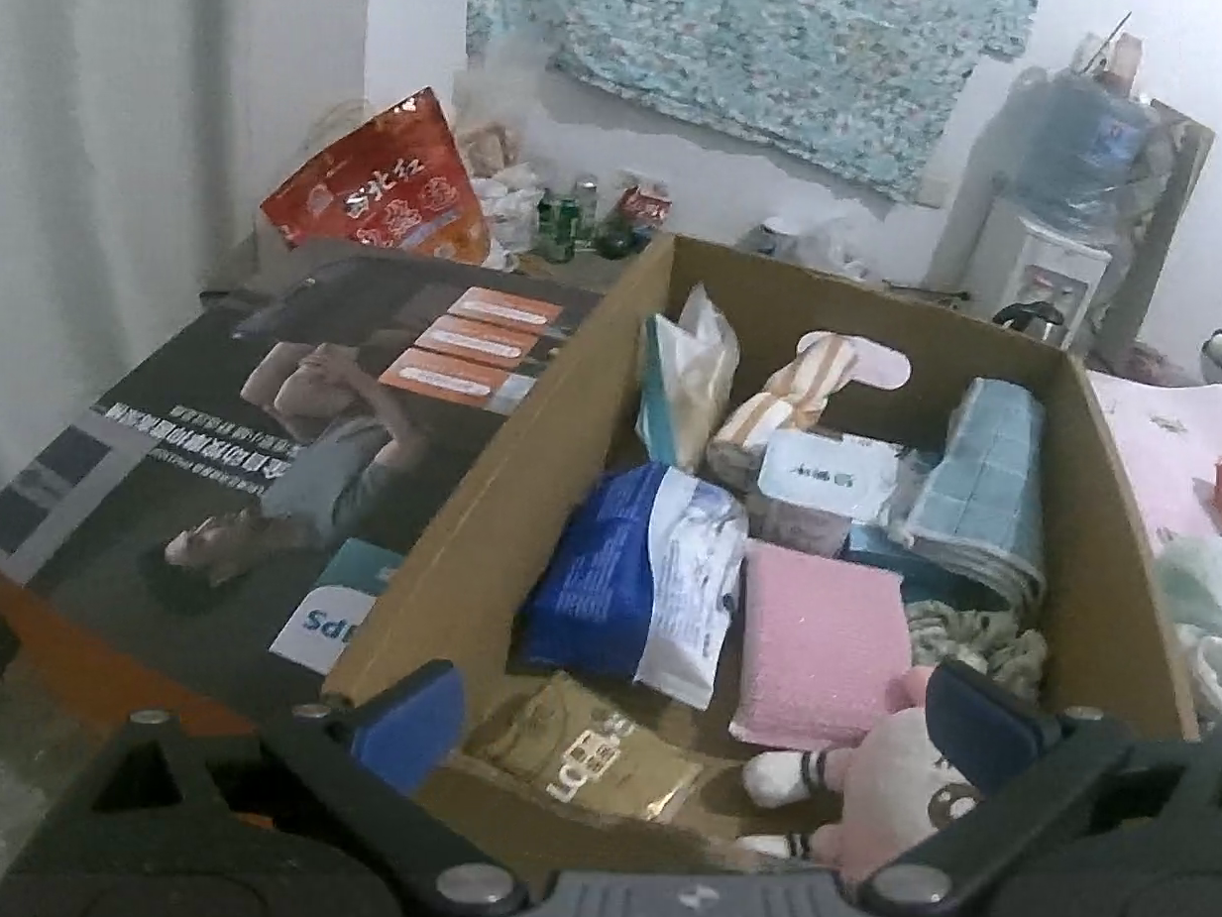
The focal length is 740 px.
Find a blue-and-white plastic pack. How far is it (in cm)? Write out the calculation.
Position in the image: (635, 596)
Edge pixels: (555, 551), (735, 602)
Span in the image = sqrt((735 - 555)^2 + (602 - 551)^2) = 187 px
Physical span ≈ 8.6 cm
Depth = focal length * physical span / span in the image = 740 * 8.6 / 187 = 34.0 cm
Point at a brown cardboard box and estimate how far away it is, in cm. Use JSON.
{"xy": [453, 600], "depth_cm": 24.4}
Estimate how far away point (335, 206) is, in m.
1.167
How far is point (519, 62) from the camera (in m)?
1.555
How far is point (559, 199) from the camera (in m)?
1.630
